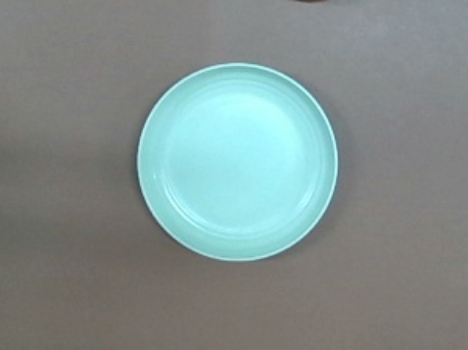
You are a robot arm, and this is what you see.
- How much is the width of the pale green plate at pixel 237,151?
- Approximately 19.5 centimetres
